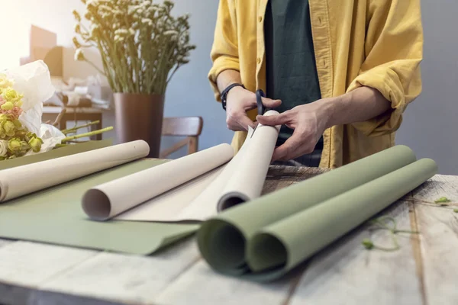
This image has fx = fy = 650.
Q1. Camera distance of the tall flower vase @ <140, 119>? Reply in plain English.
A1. The tall flower vase @ <140, 119> has a depth from the camera of 2.53 m.

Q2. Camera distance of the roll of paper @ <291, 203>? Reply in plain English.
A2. The roll of paper @ <291, 203> has a depth from the camera of 1.21 m.

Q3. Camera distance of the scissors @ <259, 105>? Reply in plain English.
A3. The scissors @ <259, 105> has a depth from the camera of 1.94 m.

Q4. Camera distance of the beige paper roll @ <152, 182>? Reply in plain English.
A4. The beige paper roll @ <152, 182> has a depth from the camera of 1.45 m.

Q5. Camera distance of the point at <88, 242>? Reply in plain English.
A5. The point at <88, 242> has a depth from the camera of 1.22 m.

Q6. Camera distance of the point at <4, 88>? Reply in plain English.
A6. The point at <4, 88> has a depth from the camera of 1.75 m.

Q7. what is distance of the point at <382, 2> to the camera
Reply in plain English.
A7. The point at <382, 2> has a depth from the camera of 2.05 m.

